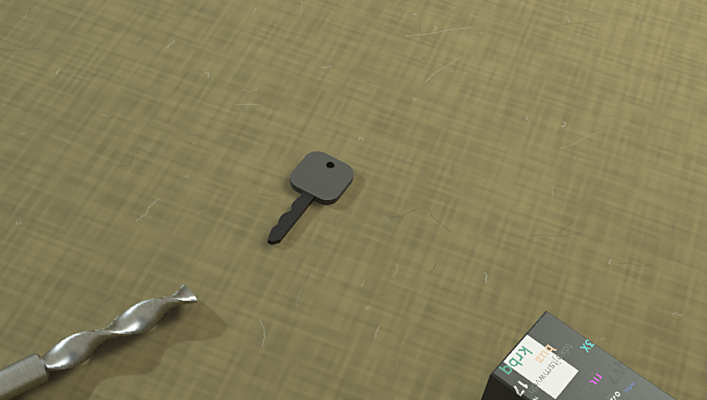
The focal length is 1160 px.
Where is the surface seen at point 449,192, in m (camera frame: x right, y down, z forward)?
(0.045, -0.004, 0.536)

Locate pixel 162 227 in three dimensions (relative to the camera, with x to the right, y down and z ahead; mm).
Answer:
(-84, 12, 507)

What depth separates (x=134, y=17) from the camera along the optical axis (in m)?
0.589

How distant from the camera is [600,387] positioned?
0.426m

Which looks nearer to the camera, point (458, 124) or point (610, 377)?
point (610, 377)

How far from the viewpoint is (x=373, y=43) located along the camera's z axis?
59.3 centimetres

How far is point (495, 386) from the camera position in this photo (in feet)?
1.405

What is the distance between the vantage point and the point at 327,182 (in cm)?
52.7

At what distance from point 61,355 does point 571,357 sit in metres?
0.197

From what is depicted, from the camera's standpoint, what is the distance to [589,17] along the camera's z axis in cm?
62.2

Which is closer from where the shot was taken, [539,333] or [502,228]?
[539,333]

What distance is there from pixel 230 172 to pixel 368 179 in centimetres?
6.3

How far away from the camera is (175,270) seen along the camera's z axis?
0.493 metres

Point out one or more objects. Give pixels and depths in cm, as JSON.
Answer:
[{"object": "key", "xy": [313, 188], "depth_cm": 52.4}]

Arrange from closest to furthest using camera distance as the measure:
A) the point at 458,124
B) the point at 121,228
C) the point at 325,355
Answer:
the point at 325,355 → the point at 121,228 → the point at 458,124

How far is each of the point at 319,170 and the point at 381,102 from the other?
0.058m

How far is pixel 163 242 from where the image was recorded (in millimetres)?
502
